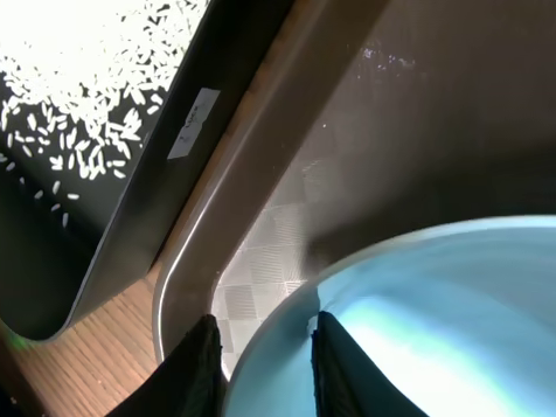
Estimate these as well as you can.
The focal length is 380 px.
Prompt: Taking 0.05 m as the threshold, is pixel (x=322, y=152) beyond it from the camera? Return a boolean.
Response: true

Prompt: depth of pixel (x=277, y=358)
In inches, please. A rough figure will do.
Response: around 4 in

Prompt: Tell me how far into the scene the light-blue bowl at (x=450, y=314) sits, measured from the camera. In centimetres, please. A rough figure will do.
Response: around 10 cm

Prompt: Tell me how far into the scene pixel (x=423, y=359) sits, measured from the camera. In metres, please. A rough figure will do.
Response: around 0.11 m

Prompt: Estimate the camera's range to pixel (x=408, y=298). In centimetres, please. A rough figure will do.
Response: around 10 cm

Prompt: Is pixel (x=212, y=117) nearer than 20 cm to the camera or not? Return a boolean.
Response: true

